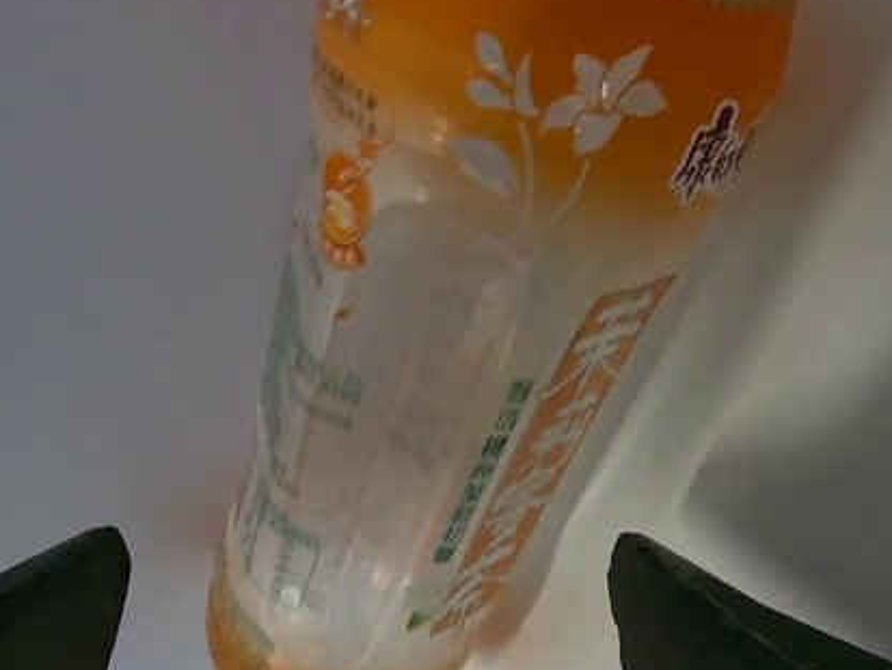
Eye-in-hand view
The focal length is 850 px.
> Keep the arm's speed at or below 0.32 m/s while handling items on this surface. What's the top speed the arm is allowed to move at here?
The arm may move at up to 0.32 m/s.
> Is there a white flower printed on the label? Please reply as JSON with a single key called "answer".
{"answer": "yes"}
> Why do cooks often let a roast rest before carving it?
Resting helps the meat hold on to its juices when it is cut.
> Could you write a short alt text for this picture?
A clear plastic bottle with an orange floral label lies on a pale surface between two dark gripper fingers.
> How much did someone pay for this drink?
Can't tell from the photo.
> What side-to-side motion aligns the claw with the orange-tinted bottle at <487, 323>? Use centimetres.
1.8 cm to the right to line up with the orange-tinted bottle at <487, 323>.
